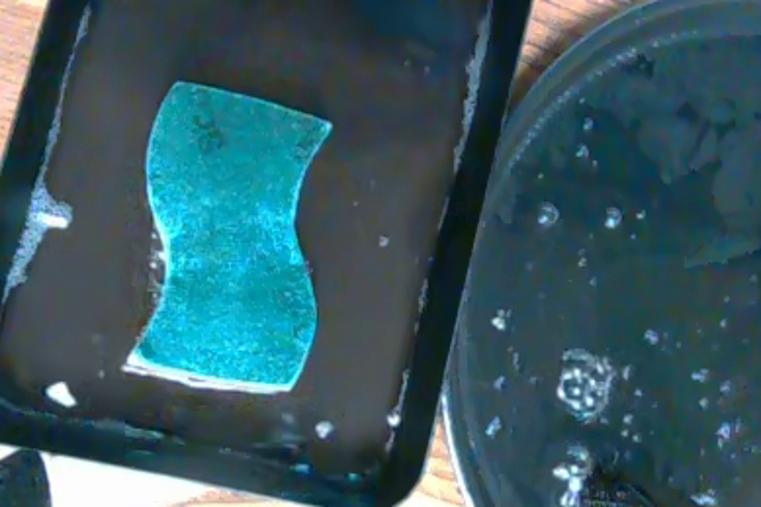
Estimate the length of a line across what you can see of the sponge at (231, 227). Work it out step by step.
Real size ≈ 12.4 cm
Edge pixels: (219, 381), (243, 96)
Size in the image = √((243 - 219)² + (381 - 96)²) = 286 px
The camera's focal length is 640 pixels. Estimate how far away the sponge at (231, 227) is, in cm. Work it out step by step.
Depth = focal length × real size / size in the image = 640 × 12.4 / 286 = 27.7 cm
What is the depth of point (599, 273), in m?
0.311
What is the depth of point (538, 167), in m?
0.305
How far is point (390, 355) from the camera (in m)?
0.293
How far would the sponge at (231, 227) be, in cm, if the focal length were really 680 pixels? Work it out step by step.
Depth = focal length × real size / size in the image = 680 × 12.4 / 286 = 29.5 cm
